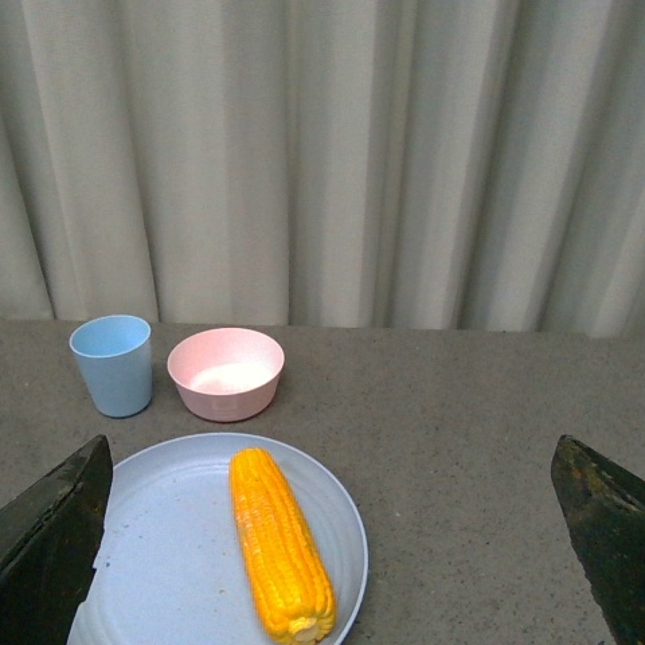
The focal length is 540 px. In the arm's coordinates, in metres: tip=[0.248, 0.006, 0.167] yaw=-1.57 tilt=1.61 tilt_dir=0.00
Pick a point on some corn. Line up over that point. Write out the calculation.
Corn: at (280, 544)
Going straight down, the gripper lands: below the picture
Gap right in the picture ~ -0.013 m
Gap up in the picture ~ 0.168 m
Picture right, in the arm's axes = (cos(yaw), sin(yaw)) = (cos(-1.57), sin(-1.57)) = (0.001, -1.000)
Picture up, in the arm's axes = (-sin(yaw), cos(yaw)) = (1.000, 0.001)
Move = gap right * picture right + gap up * picture up = -0.013 * (0.001, -1.000) + 0.168 * (1.000, 0.001) = (0.168, 0.013) m
Target = tip + move = (0.248, 0.006) + (0.168, 0.013) = (0.416, 0.019) m
Length of the move = sqrt(0.168**2 + 0.013**2) = 0.169 m
Already lined up (within 0.02 m)? 0.169 >= 0.02, so no
